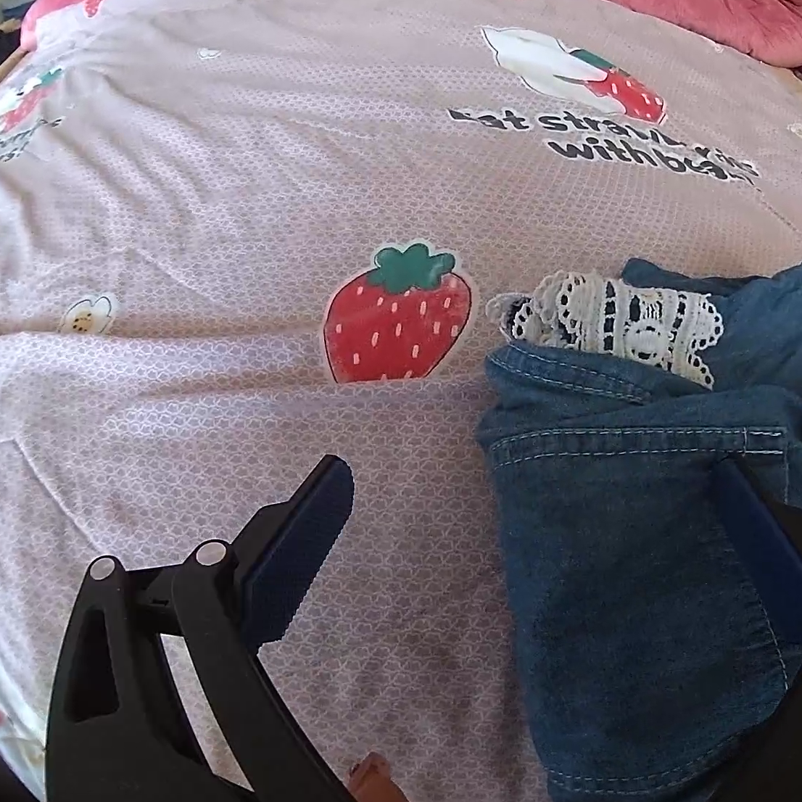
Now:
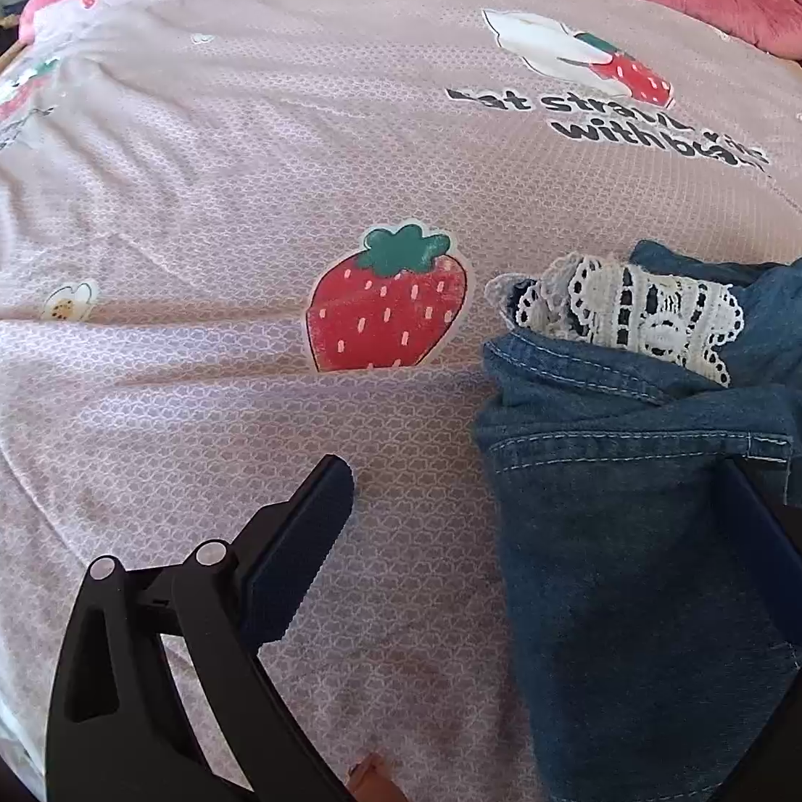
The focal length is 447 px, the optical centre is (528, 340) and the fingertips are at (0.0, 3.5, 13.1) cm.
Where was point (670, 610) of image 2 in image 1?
[655, 592]
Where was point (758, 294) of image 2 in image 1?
[737, 304]
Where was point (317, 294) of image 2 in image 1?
[332, 310]
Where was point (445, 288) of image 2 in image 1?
[451, 305]
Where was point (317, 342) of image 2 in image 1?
[335, 355]
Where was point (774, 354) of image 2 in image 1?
[756, 360]
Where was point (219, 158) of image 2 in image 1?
[232, 177]
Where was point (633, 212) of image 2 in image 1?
[625, 230]
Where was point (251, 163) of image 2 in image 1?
[264, 182]
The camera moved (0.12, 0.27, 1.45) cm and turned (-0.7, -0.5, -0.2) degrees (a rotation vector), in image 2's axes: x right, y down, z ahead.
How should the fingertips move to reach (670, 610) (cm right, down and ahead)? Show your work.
Match in image 1: (655, 592)
Lens distortion: too large to triangulate
Depth by eye ≈ 8.5 cm
Right of the camera ≈ 3.2 cm
Down from the camera ≈ 6.2 cm
From the fingertips = (right, down, depth) - fingertips = (3.2, 6.2, 8.5) - (0.0, 3.5, 13.1) = (3.2, 2.7, -4.6) cm
If I closed now, would that point be between the fingertips? no
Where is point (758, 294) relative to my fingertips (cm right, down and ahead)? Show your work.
Match in image 1: (737, 304)
Lens distortion: too large to triangulate
Depth by eye ≈ 13.6 cm
Right of the camera ≈ 7.7 cm
Down from the camera ≈ -1.5 cm
From the fingertips = (right, down, depth) - fingertips = (7.7, -1.5, 13.6) - (0.0, 3.5, 13.1) = (7.7, -5.0, 0.5) cm
If I closed now, would that point be between the fingertips? no
